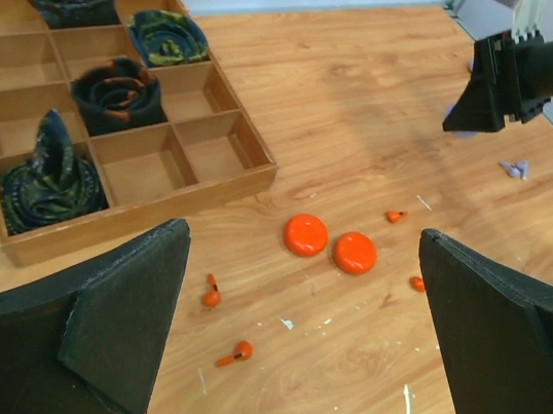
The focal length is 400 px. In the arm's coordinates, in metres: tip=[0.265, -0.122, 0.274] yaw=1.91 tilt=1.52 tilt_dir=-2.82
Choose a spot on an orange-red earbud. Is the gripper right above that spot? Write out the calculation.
Orange-red earbud: at (245, 349)
Where the gripper would land: (223, 373)
Gap right in the image ≈ 0.016 m
Gap up in the image ≈ 0.020 m
Image right, in the arm's axes = (cos(yaw), sin(yaw)) = (cos(1.91), sin(1.91)) = (-0.333, 0.943)
Image up, in the arm's axes = (-sin(yaw), cos(yaw)) = (-0.943, -0.333)
Move = gap right × image right + gap up × image up = 0.016 × (-0.333, 0.943) + 0.020 × (-0.943, -0.333) = (-0.024, 0.008) m
Target = tip + move = (0.265, -0.122) + (-0.024, 0.008) = (0.241, -0.114) m
Distance to move = √((-0.024)² + 0.008²) = 0.025 m
Lined up (within 0.02 m)? 0.025 ≥ 0.02, so no
